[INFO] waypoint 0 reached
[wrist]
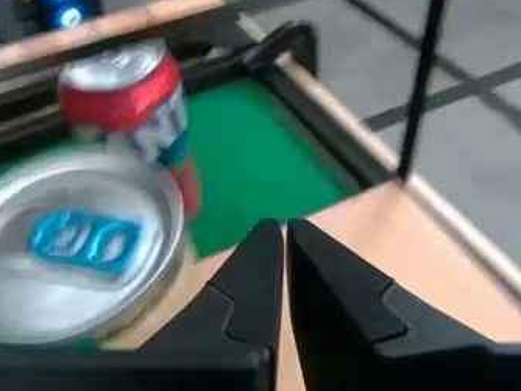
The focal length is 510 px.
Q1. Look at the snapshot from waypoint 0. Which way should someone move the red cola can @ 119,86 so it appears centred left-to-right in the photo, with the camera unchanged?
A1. right

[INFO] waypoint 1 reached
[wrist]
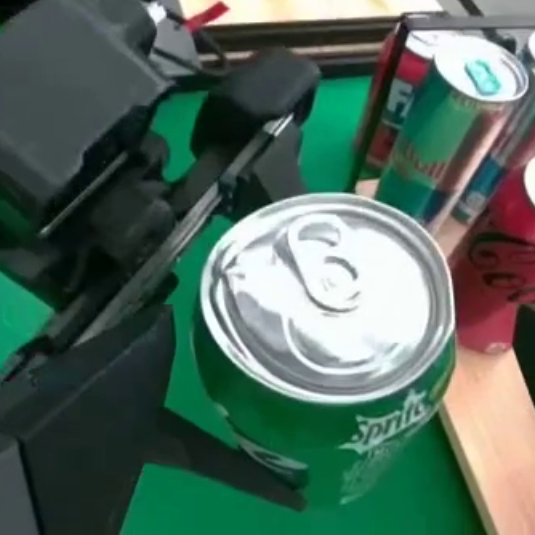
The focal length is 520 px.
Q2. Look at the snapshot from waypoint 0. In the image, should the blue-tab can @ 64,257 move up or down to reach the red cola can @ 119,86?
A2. up

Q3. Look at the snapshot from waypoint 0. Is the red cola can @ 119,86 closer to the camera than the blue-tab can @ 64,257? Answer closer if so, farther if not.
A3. farther

